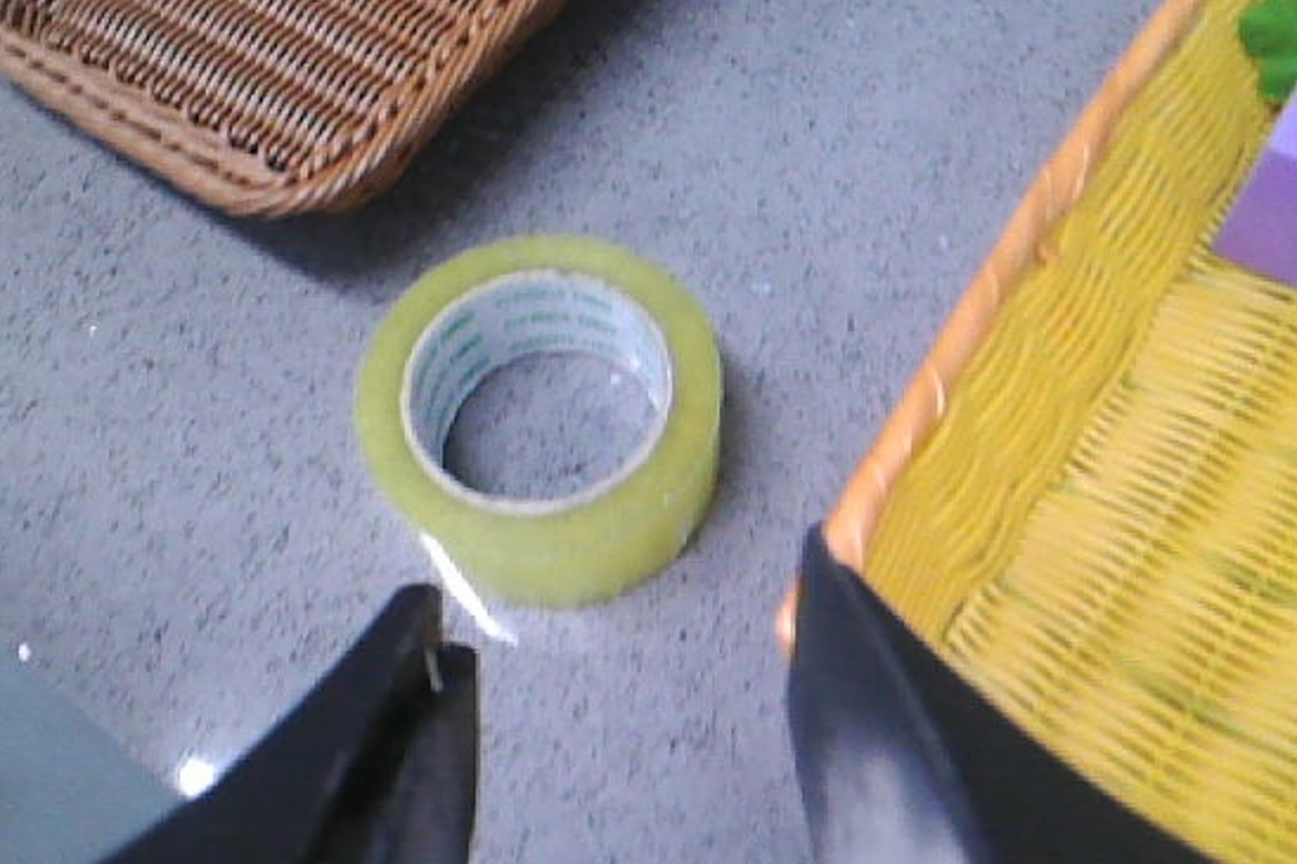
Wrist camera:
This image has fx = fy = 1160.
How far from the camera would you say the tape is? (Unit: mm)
374 millimeters

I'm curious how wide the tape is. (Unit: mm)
106 millimeters

